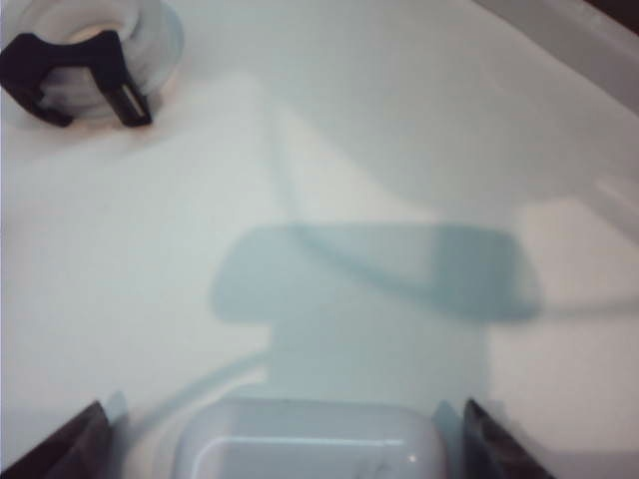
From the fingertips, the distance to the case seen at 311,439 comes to 0.3 in.
